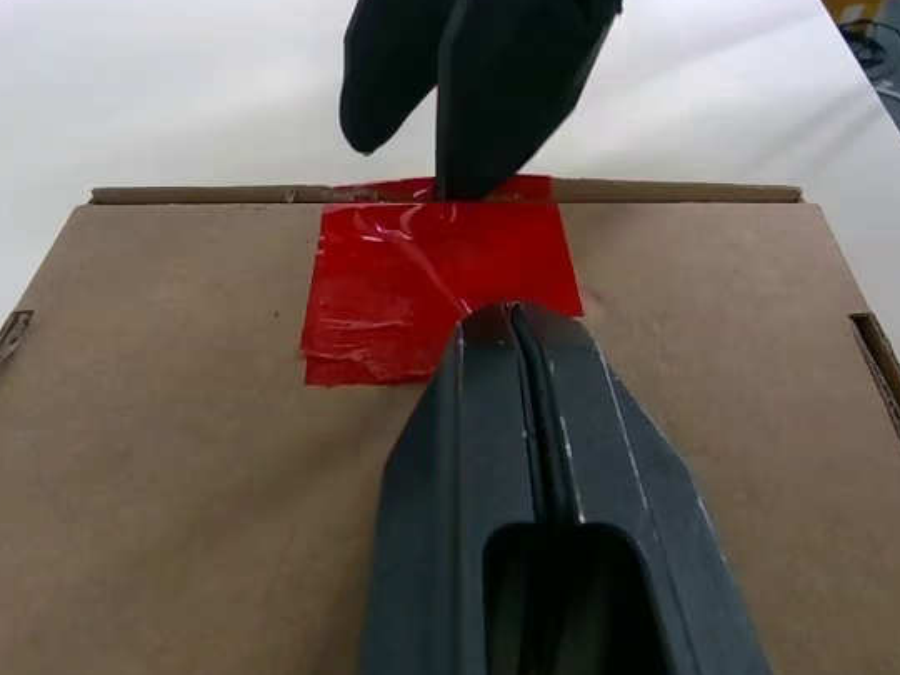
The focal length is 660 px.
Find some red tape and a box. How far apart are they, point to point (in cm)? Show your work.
Red tape: at (402, 267), depth ≈ 11.5 cm
Box: at (154, 504), depth ≈ 8.8 cm
Gap across the image ≈ 4.5 cm
Depth gap = 11.5 - 8.8 = 2.7 cm
Total distance = sqrt(gap across the image^2 + depth gap^2) = sqrt(4.5^2 + 2.7^2) = 5.2 cm
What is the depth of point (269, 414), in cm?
9.7
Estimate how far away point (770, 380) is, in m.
0.101
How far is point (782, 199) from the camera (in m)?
0.126
